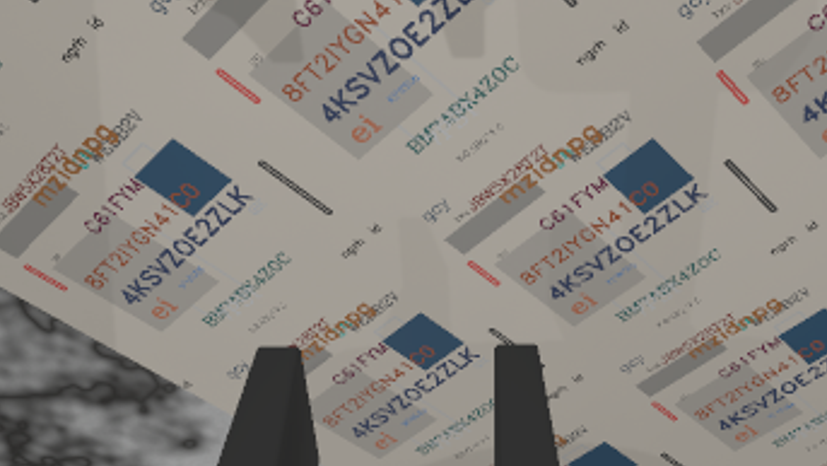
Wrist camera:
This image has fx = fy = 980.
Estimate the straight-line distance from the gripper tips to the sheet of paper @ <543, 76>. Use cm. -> About 7.6 centimeters.
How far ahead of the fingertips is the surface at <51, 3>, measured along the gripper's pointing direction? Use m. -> 0.070 meters from the fingertips.
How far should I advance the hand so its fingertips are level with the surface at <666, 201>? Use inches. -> Close to 2.9 inches.
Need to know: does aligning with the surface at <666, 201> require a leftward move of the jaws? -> no
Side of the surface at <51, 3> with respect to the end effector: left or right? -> The answer is left.
